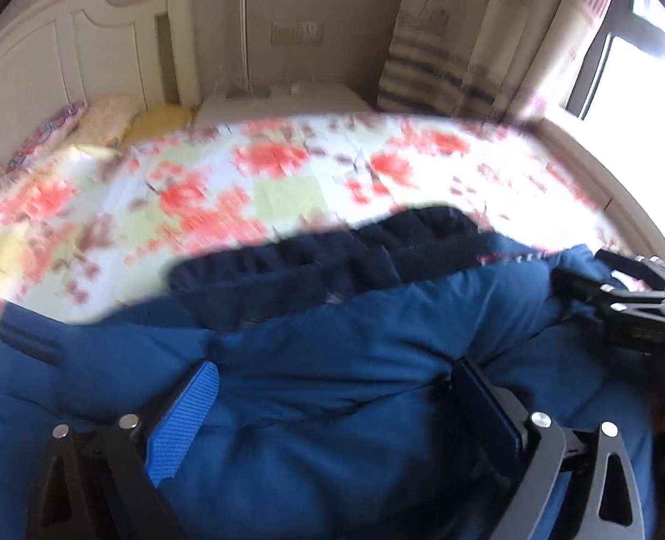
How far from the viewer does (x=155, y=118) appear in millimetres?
685

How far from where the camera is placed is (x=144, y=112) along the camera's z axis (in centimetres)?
72.4

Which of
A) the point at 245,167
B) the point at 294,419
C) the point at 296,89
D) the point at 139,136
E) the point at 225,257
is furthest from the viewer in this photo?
the point at 296,89

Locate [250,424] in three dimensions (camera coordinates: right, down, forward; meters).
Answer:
(-0.031, 0.058, 0.094)

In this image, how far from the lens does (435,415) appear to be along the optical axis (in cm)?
9.2

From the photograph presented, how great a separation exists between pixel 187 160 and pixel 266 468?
29.3 cm

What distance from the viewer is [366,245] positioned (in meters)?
0.183

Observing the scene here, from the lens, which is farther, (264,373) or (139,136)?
(139,136)

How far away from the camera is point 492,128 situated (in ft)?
1.369

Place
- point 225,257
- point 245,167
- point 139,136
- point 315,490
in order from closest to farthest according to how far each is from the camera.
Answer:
point 315,490 < point 225,257 < point 245,167 < point 139,136

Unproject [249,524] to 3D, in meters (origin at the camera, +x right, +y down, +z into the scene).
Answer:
(-0.028, 0.082, 0.063)

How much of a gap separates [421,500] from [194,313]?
12.2cm

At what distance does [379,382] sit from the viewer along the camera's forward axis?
10.0 cm

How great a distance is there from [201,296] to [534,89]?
0.592 metres

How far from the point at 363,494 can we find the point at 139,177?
1.075ft

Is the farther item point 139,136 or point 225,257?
point 139,136

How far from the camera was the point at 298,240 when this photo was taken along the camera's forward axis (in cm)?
17.8

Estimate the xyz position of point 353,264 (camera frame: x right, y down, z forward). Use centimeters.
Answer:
(1.1, -0.3, 14.6)

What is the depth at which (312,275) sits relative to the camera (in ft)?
0.457

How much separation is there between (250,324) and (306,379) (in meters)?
0.035

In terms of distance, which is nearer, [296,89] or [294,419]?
[294,419]

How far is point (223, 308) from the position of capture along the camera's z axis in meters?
0.125
